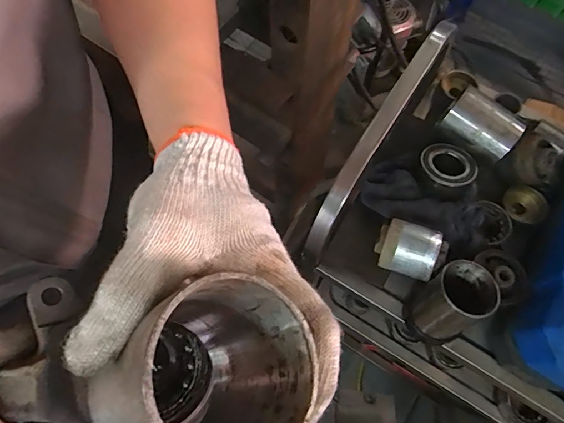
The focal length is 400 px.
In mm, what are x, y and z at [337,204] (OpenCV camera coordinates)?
(76, -10, 555)

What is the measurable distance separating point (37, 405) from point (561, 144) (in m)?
0.702

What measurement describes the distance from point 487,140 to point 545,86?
104.1 centimetres

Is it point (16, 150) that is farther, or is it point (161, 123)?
point (16, 150)

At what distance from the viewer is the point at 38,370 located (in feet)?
0.789

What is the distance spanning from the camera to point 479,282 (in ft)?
1.648

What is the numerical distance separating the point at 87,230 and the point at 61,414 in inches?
5.66

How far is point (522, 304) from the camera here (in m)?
0.504

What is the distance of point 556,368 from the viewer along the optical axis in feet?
1.452

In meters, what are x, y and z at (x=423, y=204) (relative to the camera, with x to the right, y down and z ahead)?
(0.199, -0.010, 0.562)

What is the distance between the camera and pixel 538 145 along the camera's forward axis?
573mm

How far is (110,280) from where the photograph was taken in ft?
0.547

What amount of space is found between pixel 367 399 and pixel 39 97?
84.9 centimetres

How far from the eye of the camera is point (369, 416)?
2.786 feet

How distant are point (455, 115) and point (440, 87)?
0.383ft

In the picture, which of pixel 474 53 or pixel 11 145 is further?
pixel 474 53

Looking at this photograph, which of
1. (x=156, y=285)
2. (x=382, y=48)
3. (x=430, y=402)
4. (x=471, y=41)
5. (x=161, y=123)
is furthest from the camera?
(x=471, y=41)

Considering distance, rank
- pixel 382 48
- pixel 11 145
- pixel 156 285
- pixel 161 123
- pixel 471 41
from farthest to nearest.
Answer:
pixel 471 41 > pixel 382 48 > pixel 11 145 > pixel 161 123 > pixel 156 285

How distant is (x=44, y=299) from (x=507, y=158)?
1.934 ft

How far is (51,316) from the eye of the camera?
0.864 ft

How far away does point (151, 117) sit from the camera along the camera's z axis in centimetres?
25.4

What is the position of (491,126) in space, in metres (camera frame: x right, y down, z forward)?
(0.295, -0.119, 0.564)

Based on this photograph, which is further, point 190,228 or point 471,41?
point 471,41
